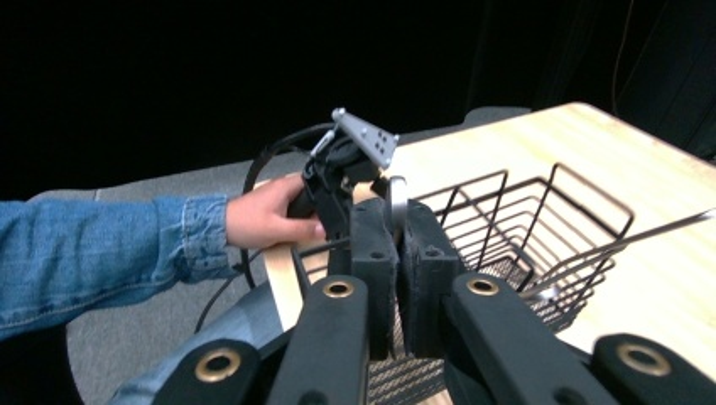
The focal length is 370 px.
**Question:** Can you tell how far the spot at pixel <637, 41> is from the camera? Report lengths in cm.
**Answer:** 127.9 centimeters

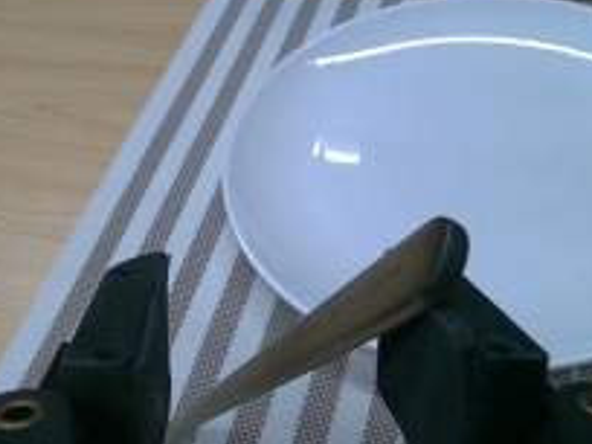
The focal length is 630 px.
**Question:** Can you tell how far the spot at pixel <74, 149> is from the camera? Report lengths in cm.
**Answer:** 32.1 centimeters

